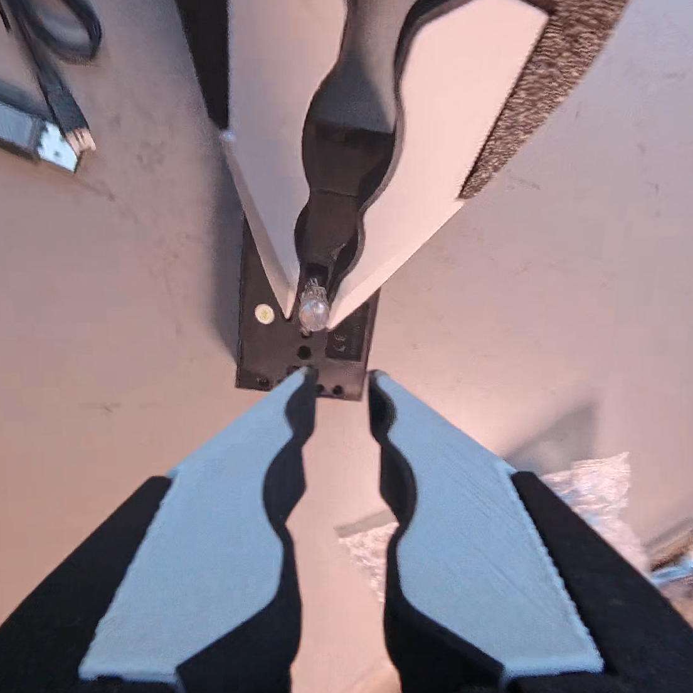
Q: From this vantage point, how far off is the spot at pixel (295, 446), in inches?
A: Approximately 4.0 inches
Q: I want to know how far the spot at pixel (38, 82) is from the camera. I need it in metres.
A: Approximately 0.197 metres
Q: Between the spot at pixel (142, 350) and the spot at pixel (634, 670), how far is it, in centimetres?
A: Approximately 22.3 centimetres
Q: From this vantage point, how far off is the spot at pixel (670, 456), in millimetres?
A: Approximately 270 millimetres
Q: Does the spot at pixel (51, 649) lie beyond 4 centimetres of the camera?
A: Yes
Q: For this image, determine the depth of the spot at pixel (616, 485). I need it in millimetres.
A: Approximately 243 millimetres
